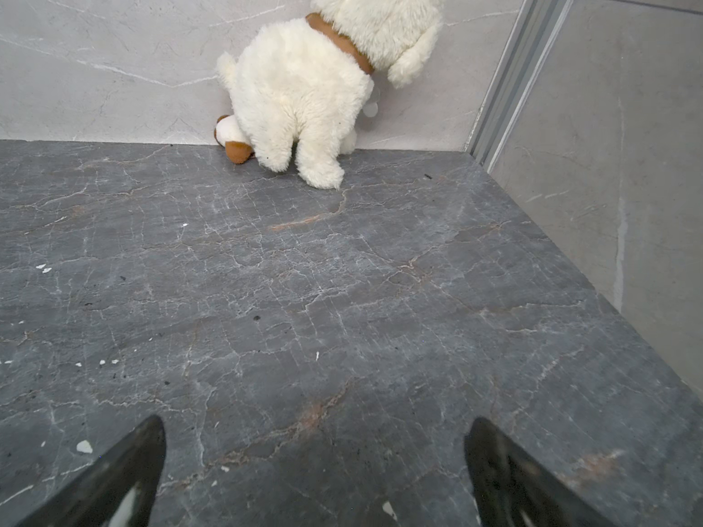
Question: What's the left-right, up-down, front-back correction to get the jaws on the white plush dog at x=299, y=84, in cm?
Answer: left: 2.4 centimetres, up: 9.5 centimetres, forward: 26.6 centimetres

